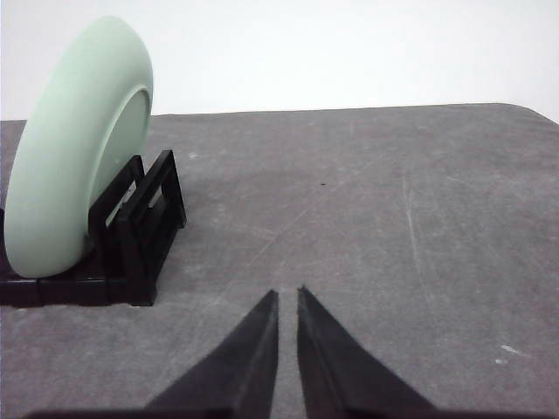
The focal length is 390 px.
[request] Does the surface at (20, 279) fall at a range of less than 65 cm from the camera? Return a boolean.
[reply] True
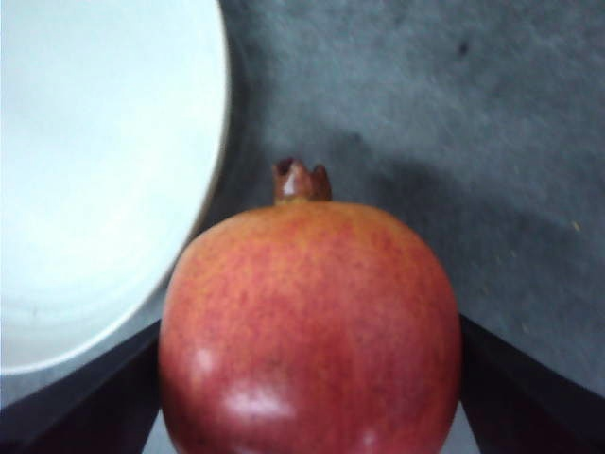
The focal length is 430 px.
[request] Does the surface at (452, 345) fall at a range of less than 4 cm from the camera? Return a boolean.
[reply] False
